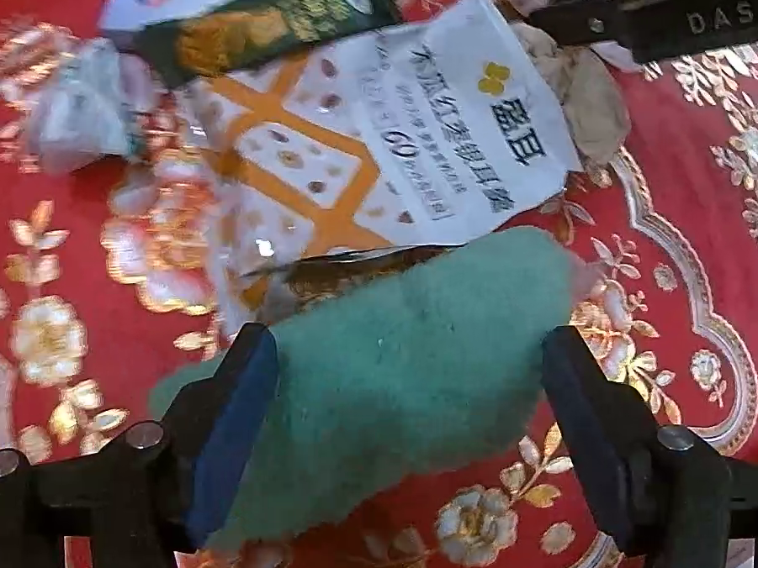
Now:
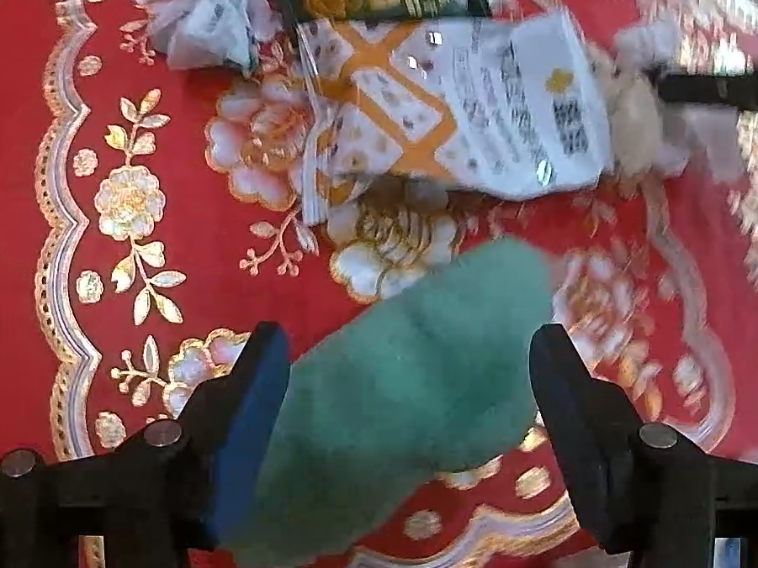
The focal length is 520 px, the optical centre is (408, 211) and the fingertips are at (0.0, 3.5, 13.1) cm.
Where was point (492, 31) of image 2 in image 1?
[401, 37]
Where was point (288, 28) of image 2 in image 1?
[170, 90]
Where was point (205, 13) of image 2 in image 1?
[64, 109]
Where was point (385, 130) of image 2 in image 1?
[289, 206]
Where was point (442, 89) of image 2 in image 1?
[355, 125]
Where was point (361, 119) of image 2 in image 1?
[257, 199]
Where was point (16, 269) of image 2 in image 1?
out of view
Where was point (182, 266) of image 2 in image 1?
[118, 402]
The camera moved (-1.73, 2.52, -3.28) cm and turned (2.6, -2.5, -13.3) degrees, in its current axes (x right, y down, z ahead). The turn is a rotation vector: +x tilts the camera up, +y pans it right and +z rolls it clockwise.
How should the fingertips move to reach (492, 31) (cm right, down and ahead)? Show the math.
Match in image 1: (401, 37)
Lens distortion: too large to triangulate
Depth ~ 21.1 cm
Right of the camera ~ 3.6 cm
Down from the camera ~ -7.7 cm
From the fingertips = (right, down, depth) - fingertips = (3.6, -7.7, 21.1) - (0.0, 3.5, 13.1) = (3.6, -11.2, 8.0) cm
If I closed now, would that point be between the fingertips? no
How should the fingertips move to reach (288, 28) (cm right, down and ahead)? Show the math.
Match in image 1: (170, 90)
Lens distortion: too large to triangulate
Depth ~ 21.1 cm
Right of the camera ~ -5.2 cm
Down from the camera ~ -8.0 cm
From the fingertips = (right, down, depth) - fingertips = (-5.2, -8.0, 21.1) - (0.0, 3.5, 13.1) = (-5.2, -11.5, 8.0) cm
If I closed now, would that point be between the fingertips? no
